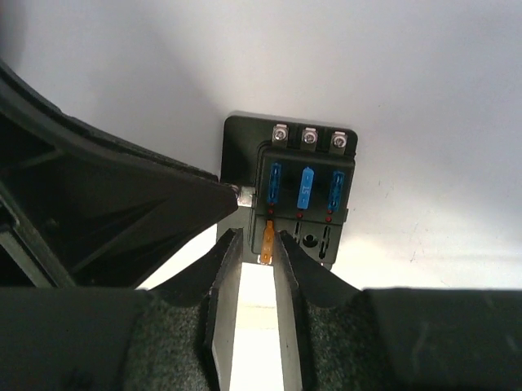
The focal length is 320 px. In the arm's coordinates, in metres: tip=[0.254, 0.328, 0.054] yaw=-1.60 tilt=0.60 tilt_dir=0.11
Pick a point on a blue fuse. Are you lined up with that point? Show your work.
Blue fuse: pixel (305, 191)
Going straight down, the gripper lands at: (261, 207)
Error right in the image ≈ 0.026 m
Error up in the image ≈ 0.017 m
Image right, in the arm's axes = (cos(yaw), sin(yaw)) = (cos(-1.60), sin(-1.60)) = (-0.029, -1.000)
Image up, in the arm's axes = (-sin(yaw), cos(yaw)) = (1.000, -0.029)
Move = error right × image right + error up × image up = 0.026 × (-0.029, -1.000) + 0.017 × (1.000, -0.029) = (0.016, -0.026) m
New position = tip + move = (0.254, 0.328) + (0.016, -0.026) = (0.270, 0.302) m
Distance to move = √(0.016² + (-0.026)²) = 0.031 m
Lined up (within 0.02 m)? 0.031 ≥ 0.02, so no
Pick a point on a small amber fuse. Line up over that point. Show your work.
Small amber fuse: pixel (265, 258)
Going straight down, the gripper lands at: (261, 207)
Error right in the image ≈ 0.004 m
Error up in the image ≈ -0.026 m
Image right, in the arm's axes = (cos(yaw), sin(yaw)) = (cos(-1.60), sin(-1.60)) = (-0.029, -1.000)
Image up, in the arm's axes = (-sin(yaw), cos(yaw)) = (1.000, -0.029)
Move = error right × image right + error up × image up = 0.004 × (-0.029, -1.000) + (-0.026) × (1.000, -0.029) = (-0.026, -0.003) m
New position = tip + move = (0.254, 0.328) + (-0.026, -0.003) = (0.228, 0.325) m
Distance to move = √((-0.026)² + (-0.003)²) = 0.026 m
Lined up to begin with (within 0.02 m)? 0.026 ≥ 0.02, so no
